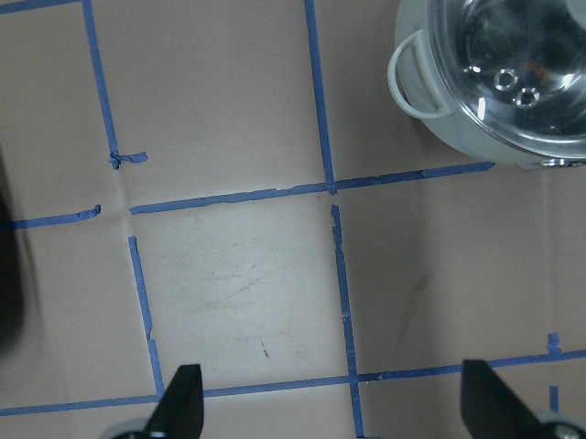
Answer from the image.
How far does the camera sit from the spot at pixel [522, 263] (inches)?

19.2 inches

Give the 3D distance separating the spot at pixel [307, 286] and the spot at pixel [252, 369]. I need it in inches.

4.9 inches

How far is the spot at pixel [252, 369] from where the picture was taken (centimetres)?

52.1 centimetres

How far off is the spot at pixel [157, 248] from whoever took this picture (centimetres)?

50.0 centimetres

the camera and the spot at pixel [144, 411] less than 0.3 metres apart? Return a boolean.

false

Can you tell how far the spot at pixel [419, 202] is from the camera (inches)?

18.9 inches

